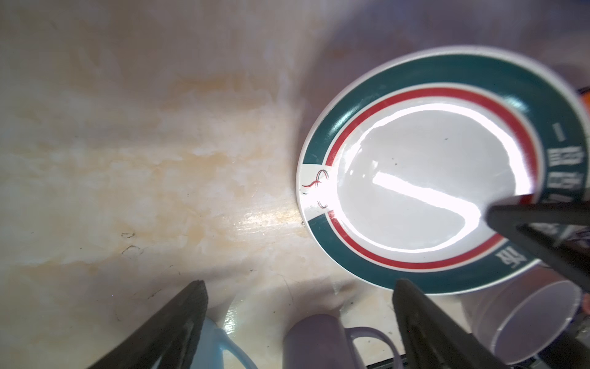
Prompt: Does the left half of the photo contain less or more of the dark-rimmed white plate at (415, 178) than the right half?
Response: Less.

Prompt: In a vertically flipped version of this photo, is the dark-rimmed white plate at (415, 178) on the right or left?
Response: Right.

Prompt: If someone said the light-blue mug at (217, 348) is to the right of the lavender mug at (316, 341) in this photo, would they be right?
Response: No.

